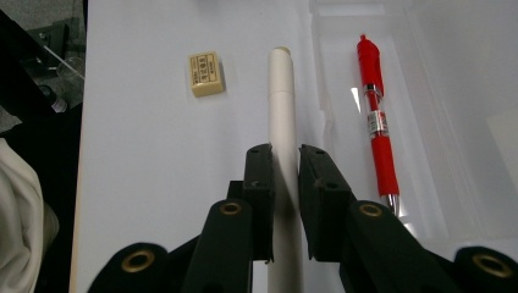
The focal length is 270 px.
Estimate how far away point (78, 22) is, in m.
1.309
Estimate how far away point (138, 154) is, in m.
0.189
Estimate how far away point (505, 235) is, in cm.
15.4
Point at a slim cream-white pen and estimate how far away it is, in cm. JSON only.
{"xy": [285, 269], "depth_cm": 8.2}
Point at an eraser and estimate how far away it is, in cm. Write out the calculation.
Pixel: (204, 64)
Opposite edges: (200, 54), (208, 94)
Size in pixels = √((208 − 200)² + (94 − 54)²) = 41 px
Actual size ≈ 3.3 cm
Depth = focal length × actual size / size in pixels = 270 × 3.3 / 41 = 21.7 cm
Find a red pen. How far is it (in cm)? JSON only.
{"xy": [368, 49], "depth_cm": 20.5}
